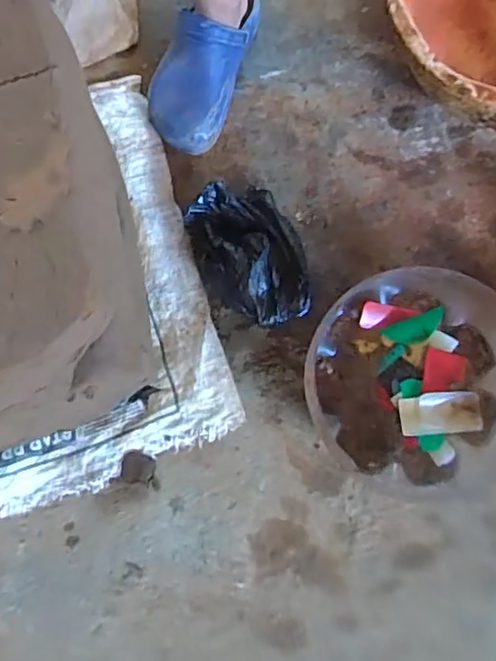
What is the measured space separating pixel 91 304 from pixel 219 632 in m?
0.472

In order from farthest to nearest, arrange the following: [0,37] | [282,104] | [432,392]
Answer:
1. [282,104]
2. [432,392]
3. [0,37]

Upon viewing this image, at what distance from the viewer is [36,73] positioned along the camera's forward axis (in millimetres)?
399

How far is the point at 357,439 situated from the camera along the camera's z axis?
2.246 feet

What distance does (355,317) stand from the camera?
703 mm

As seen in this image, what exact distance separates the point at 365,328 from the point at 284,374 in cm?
11.7

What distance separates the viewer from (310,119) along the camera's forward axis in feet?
2.529

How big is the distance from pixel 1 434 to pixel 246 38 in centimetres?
59.8

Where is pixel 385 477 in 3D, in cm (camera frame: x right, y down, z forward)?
(16.0, 16.6, 67.8)

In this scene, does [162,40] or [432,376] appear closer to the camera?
[432,376]

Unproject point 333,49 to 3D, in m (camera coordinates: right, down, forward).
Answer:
(0.129, -0.422, 0.793)

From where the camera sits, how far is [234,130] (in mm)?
768

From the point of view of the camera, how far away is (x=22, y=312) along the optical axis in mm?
378

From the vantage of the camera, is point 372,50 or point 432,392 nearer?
point 432,392

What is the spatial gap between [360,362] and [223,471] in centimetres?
21.2

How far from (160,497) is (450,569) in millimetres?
346

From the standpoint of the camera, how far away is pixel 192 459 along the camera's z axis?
0.707 m

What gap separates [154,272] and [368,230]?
0.298 meters

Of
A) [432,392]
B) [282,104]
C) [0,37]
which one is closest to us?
[0,37]

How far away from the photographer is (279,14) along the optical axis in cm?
80.2

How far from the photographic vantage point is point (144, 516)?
27.63 inches

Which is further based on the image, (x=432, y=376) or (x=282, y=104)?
(x=282, y=104)

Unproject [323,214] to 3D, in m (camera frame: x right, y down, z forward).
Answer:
(0.104, -0.160, 0.751)
